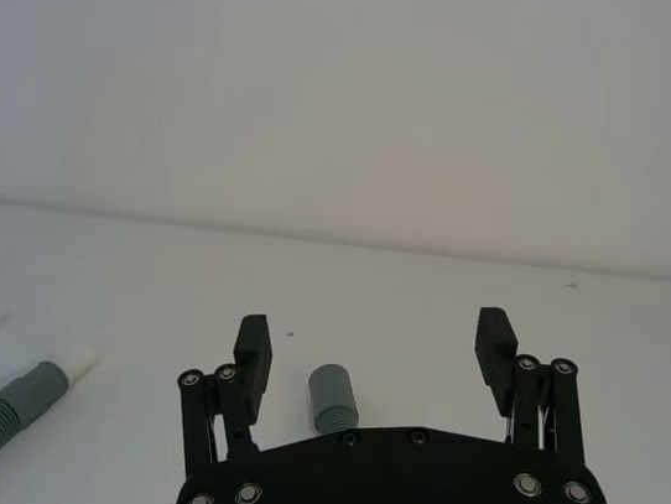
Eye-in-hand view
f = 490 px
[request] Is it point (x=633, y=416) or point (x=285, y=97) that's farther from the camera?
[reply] point (x=285, y=97)
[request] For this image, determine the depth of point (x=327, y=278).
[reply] about 17.1 inches
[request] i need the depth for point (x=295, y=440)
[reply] about 11.2 inches
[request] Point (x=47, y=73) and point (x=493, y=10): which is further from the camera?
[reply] point (x=47, y=73)
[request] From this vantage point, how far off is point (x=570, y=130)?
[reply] about 15.6 inches
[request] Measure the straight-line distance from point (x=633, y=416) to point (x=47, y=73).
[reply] about 22.9 inches
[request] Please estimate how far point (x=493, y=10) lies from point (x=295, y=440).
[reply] about 13.2 inches
